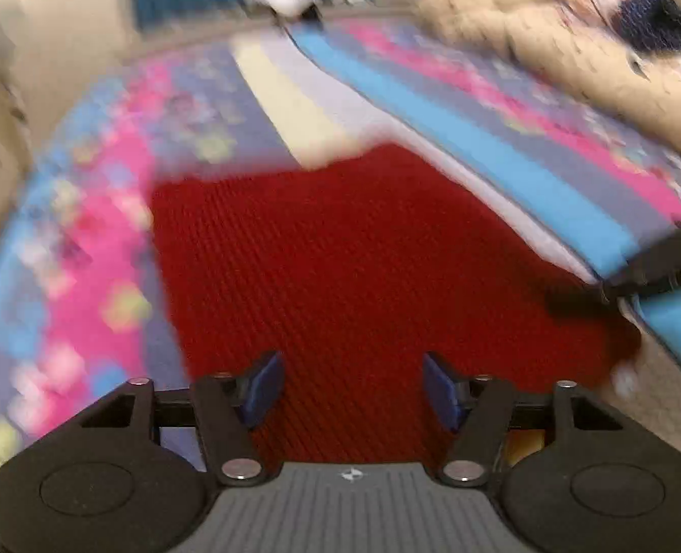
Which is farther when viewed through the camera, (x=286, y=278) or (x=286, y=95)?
(x=286, y=95)

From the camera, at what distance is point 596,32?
827mm

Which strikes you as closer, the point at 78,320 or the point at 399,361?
the point at 399,361

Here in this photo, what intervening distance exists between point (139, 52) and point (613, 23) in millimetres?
1995

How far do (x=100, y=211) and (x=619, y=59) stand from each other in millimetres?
1067

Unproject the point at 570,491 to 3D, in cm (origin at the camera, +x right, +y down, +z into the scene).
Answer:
(3.9, 3.8, 4.9)

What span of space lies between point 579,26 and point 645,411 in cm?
126.5

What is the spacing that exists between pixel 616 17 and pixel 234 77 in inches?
45.36

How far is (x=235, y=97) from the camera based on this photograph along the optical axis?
67.5 cm

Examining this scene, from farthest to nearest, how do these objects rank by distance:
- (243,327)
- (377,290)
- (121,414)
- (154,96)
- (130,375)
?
(154,96), (130,375), (377,290), (243,327), (121,414)

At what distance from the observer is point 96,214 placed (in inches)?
15.85

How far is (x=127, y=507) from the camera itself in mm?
46

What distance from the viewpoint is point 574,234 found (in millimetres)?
334

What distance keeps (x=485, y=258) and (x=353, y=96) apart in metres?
0.533

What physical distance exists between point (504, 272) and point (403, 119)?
41.7 cm

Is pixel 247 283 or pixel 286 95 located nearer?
pixel 247 283

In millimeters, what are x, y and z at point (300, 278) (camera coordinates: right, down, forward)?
(-20, 1, 193)

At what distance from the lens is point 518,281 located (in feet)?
0.675

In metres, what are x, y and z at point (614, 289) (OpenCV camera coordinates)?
(0.135, 0.007, 0.152)

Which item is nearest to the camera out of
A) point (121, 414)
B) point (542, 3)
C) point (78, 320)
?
point (121, 414)

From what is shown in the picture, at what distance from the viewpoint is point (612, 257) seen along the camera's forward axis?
30.6cm

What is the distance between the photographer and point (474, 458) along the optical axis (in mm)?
64

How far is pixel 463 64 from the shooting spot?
871 millimetres
